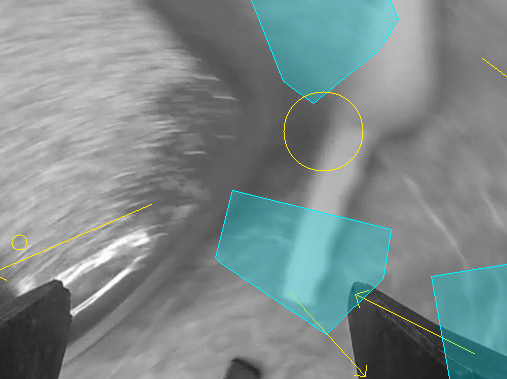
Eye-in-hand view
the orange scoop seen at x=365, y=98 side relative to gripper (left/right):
right
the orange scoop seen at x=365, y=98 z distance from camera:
0.281 meters
